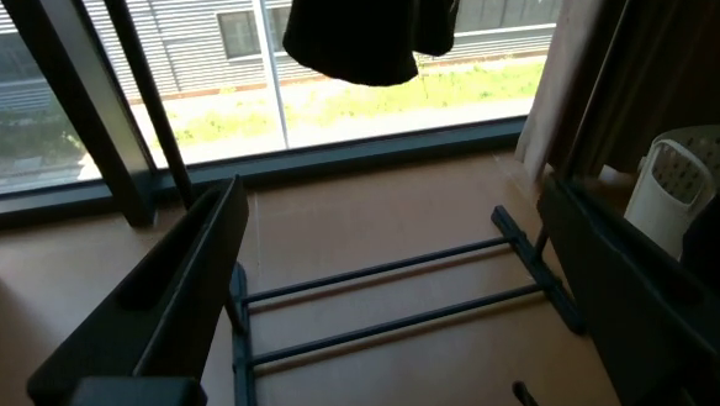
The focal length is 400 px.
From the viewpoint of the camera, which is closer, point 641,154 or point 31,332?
point 31,332

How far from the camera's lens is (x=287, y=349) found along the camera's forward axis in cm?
90.5

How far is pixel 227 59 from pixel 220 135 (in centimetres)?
26.5

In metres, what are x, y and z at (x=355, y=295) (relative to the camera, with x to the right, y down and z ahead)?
(-0.011, 0.240, 1.053)

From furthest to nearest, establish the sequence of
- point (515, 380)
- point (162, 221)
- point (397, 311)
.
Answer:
point (162, 221), point (397, 311), point (515, 380)

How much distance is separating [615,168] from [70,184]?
5.619ft

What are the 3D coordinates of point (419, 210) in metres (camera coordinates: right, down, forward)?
(0.192, 0.023, 1.300)

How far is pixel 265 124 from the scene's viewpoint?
1.37m

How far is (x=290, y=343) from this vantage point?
95.6 cm

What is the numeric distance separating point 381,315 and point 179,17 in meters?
0.99

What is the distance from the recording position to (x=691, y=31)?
3.395ft

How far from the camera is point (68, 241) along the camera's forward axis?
1236 millimetres

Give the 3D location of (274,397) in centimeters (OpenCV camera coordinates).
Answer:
(-18.0, 41.0, 84.8)

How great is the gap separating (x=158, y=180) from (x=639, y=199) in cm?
131.4

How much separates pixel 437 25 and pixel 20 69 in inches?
44.49

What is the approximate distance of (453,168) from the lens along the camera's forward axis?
1476mm

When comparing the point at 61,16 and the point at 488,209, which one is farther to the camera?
the point at 488,209

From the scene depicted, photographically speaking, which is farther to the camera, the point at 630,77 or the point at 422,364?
the point at 630,77

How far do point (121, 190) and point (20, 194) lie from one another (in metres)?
0.45

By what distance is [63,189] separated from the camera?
1.27m

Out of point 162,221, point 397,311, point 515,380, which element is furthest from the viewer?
point 162,221

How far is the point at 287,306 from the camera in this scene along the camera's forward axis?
104.4cm

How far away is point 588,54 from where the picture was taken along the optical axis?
100.6 centimetres
